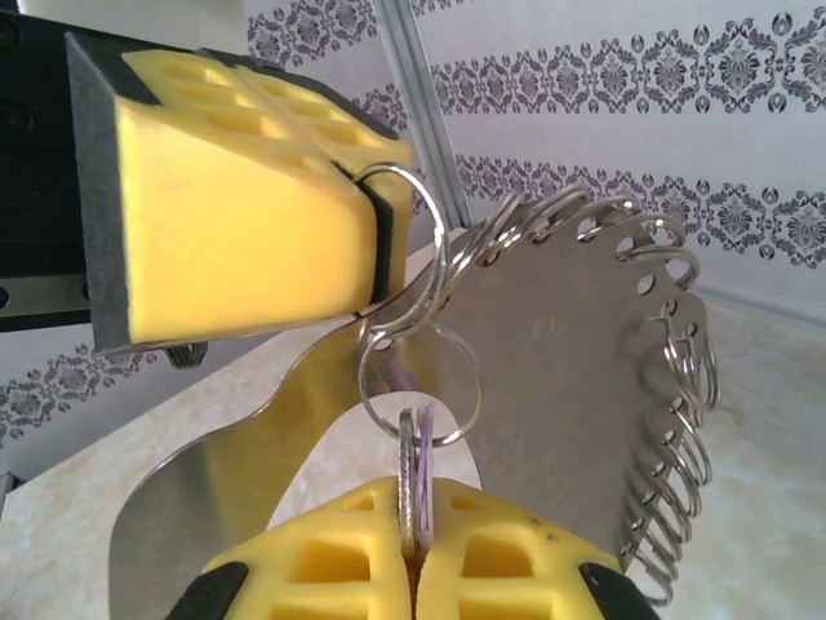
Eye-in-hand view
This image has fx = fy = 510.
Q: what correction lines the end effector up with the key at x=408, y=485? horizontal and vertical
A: Left: 0.001 meters, then up: 0.019 meters.
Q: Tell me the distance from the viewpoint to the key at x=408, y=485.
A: 0.073 meters.
